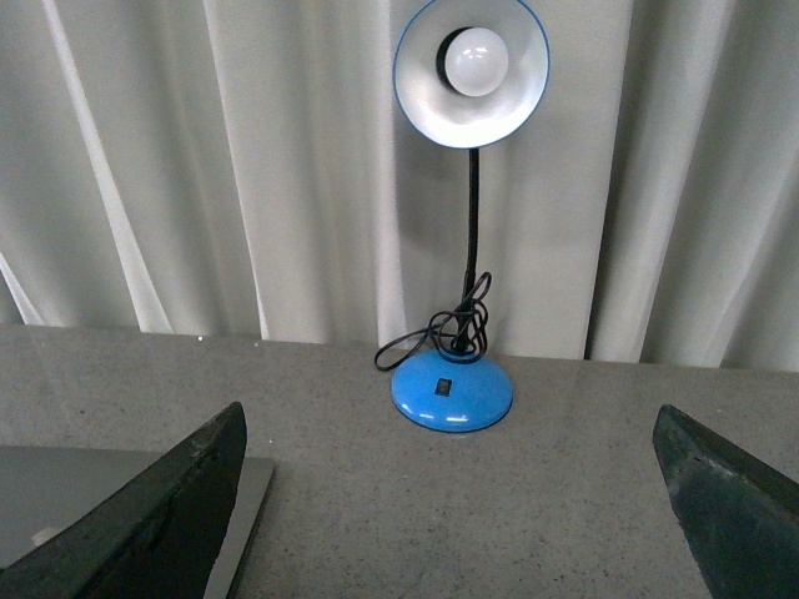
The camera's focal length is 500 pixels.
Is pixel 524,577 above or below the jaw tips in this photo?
below
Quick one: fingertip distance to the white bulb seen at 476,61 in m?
0.34m
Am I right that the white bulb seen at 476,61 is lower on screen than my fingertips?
no
